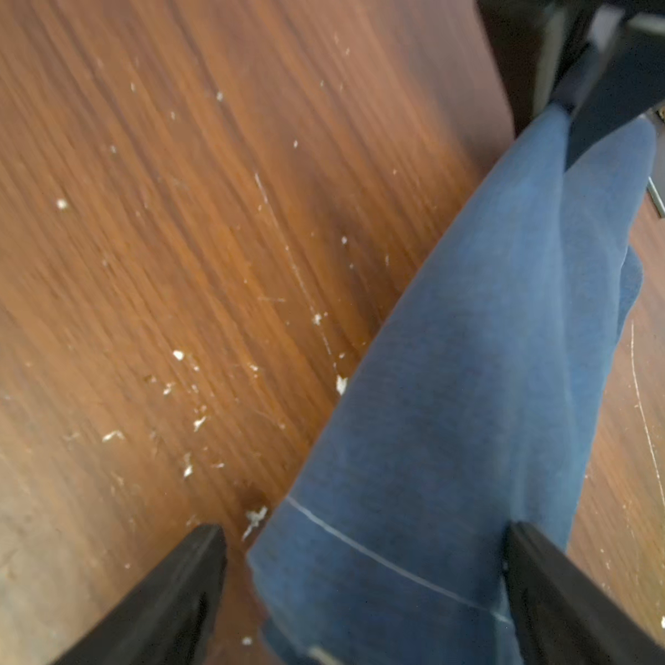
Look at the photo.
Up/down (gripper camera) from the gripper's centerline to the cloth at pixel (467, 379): up
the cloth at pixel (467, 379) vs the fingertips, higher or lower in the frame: higher
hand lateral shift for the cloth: right: 0.034 metres
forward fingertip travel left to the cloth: 0.021 metres
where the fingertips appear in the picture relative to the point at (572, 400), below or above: below
